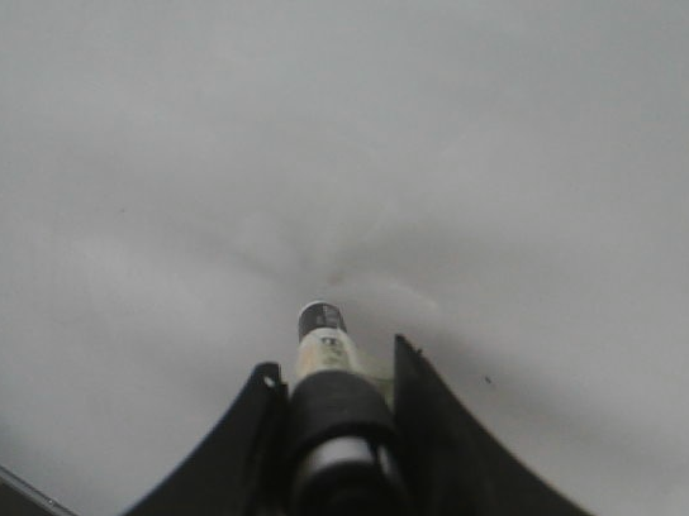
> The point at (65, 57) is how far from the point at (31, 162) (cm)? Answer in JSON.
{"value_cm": 6}
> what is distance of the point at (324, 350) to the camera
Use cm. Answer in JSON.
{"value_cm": 15}
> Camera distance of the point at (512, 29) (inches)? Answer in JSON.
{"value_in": 7}
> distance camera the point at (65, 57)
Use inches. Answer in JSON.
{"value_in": 9}
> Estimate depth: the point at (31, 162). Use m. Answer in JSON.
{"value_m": 0.28}
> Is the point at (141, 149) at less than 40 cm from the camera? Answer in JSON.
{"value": true}
